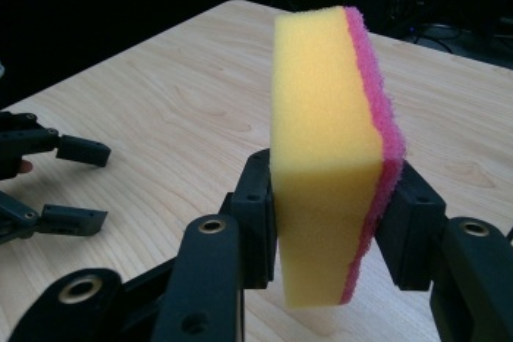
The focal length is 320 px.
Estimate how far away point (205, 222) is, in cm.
7.2
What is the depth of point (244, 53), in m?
0.433
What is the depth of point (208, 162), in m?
0.299
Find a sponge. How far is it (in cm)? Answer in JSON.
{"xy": [336, 137], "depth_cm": 7.4}
